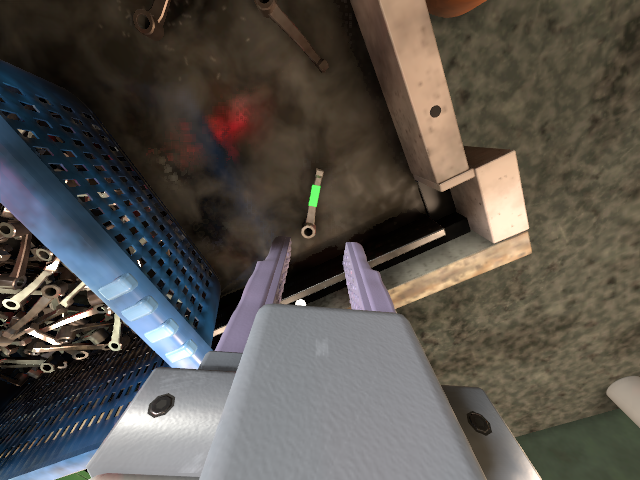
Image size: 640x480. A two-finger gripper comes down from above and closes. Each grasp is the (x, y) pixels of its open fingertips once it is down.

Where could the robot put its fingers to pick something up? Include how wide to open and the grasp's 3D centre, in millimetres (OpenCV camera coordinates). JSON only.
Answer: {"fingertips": [[309, 240], [319, 160]], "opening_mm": 89, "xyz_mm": [-6, -40, 262]}

